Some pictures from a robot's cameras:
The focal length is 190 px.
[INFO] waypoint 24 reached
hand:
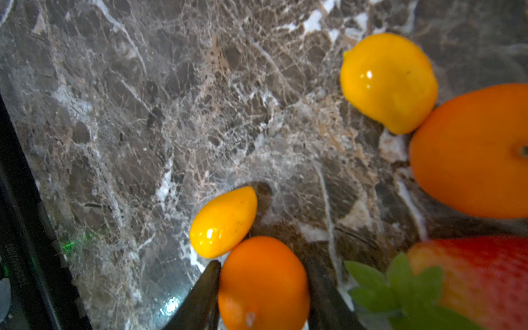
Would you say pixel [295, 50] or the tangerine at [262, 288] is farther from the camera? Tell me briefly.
That would be pixel [295, 50].
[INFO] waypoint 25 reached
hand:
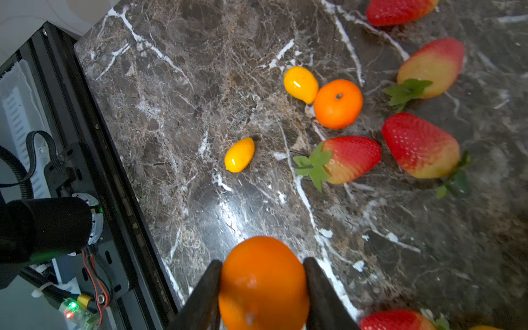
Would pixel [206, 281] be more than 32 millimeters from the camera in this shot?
yes
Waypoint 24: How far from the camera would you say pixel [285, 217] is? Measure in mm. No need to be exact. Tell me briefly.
Pixel [285, 217] sits about 100 millimeters away.
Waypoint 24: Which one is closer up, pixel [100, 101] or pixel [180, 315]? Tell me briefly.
Looks like pixel [180, 315].
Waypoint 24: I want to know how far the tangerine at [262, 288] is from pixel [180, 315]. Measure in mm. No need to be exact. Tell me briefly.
About 29 millimeters, straight-line.
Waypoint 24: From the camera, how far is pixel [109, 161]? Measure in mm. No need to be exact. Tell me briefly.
Close to 129 millimeters.
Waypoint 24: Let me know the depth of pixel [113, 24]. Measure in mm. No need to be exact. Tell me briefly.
Pixel [113, 24] sits about 123 millimeters away.
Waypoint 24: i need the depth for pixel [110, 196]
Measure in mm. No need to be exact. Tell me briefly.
Its depth is about 130 millimeters.
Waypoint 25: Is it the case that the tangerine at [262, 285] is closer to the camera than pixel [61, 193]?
yes
